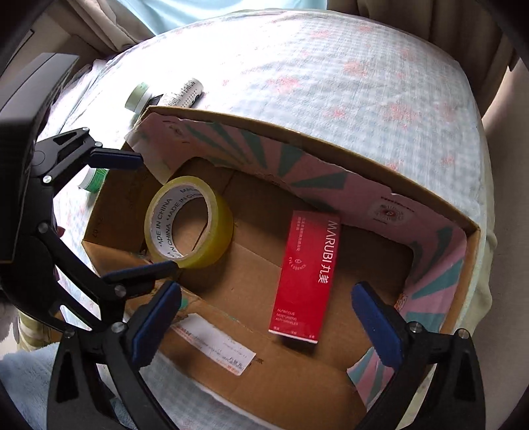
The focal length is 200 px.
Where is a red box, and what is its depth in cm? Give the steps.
Pixel: (307, 269)
Edges: (281, 269), (331, 280)
Size in the image = sqrt((331 - 281)^2 + (280 - 269)^2) = 51 px
Real size: about 4.0 cm
Depth = focal length * real size / size in the image = 200 * 4.0 / 51 = 15.7 cm
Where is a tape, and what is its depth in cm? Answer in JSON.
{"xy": [181, 190], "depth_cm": 21.2}
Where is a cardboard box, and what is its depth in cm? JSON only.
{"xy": [294, 385], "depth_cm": 11.5}
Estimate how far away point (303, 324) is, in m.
0.142
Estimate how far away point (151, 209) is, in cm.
20.9
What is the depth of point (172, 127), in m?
0.189
